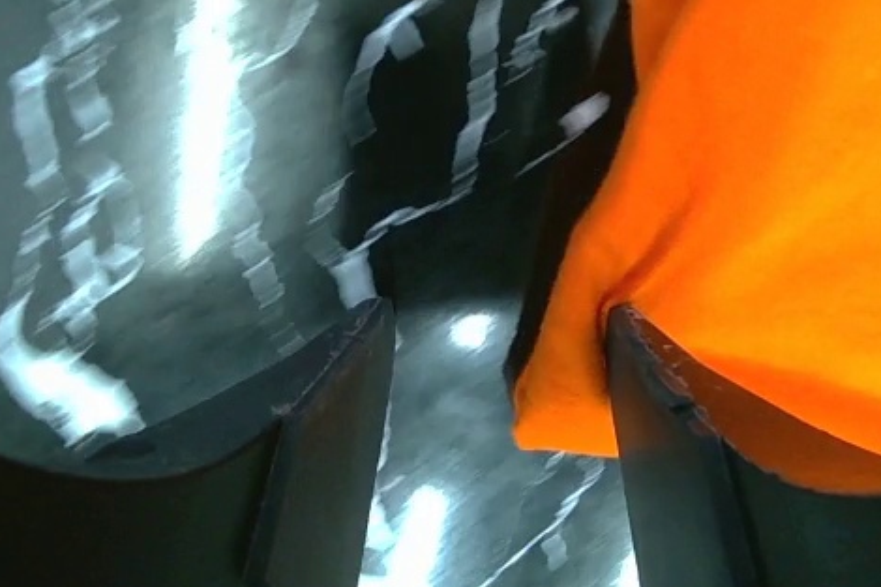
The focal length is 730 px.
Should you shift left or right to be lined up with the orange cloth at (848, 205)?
right
